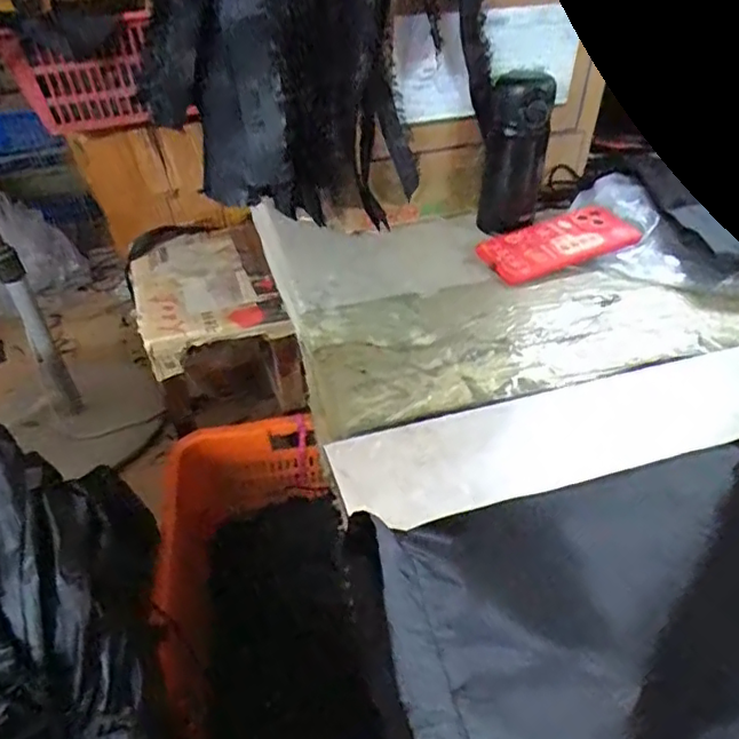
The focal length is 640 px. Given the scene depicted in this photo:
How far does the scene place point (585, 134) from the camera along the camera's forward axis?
720 millimetres

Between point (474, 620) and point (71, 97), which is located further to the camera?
point (71, 97)

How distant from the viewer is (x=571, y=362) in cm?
54.8

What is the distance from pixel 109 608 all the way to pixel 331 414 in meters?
0.387

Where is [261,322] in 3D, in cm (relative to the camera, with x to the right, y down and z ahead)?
(-17.1, -7.5, 100.7)

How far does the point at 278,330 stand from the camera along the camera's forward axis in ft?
3.396

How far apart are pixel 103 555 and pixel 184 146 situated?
0.741 metres

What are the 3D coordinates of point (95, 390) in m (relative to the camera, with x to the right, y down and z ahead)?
(-0.637, 0.049, 1.482)

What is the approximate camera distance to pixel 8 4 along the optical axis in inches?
37.03

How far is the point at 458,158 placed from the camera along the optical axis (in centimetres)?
68.9

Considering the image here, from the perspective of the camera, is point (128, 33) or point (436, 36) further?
point (128, 33)

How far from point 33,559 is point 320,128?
21.76 inches

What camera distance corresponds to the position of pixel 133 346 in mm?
1601

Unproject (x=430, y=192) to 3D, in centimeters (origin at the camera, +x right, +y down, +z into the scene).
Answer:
(6.8, -19.6, 70.5)

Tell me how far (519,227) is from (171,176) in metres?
0.752

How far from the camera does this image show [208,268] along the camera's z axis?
3.640 feet

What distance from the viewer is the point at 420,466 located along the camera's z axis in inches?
17.68

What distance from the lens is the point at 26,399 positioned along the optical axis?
150.6 centimetres

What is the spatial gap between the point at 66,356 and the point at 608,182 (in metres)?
1.326

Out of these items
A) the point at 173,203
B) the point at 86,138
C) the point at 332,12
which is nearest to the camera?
the point at 332,12

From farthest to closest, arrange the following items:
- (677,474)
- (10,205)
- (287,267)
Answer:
(10,205)
(287,267)
(677,474)

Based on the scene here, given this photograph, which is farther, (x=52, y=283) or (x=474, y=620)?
(x=52, y=283)

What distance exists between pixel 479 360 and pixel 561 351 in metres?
0.075
